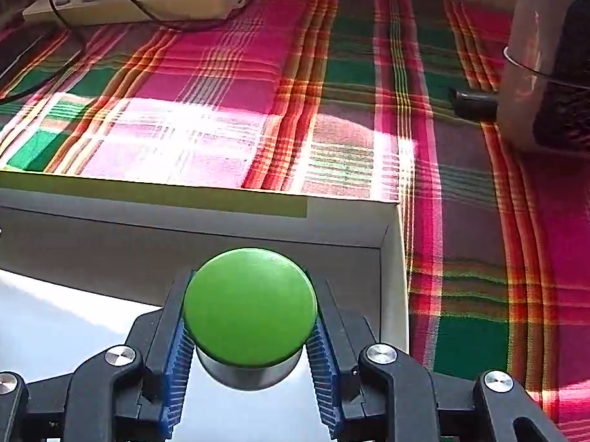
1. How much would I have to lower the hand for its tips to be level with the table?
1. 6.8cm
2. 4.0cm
2
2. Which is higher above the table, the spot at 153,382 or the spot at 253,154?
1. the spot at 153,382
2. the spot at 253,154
1
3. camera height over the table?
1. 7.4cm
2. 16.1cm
2
